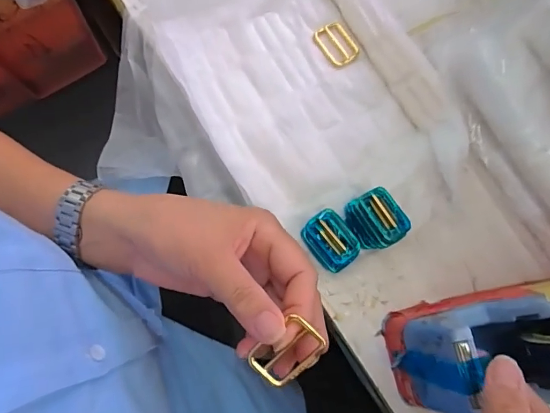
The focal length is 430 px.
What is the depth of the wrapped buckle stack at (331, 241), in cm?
36.2
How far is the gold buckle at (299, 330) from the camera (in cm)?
25.4
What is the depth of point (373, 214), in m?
0.34
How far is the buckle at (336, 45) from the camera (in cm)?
41.9
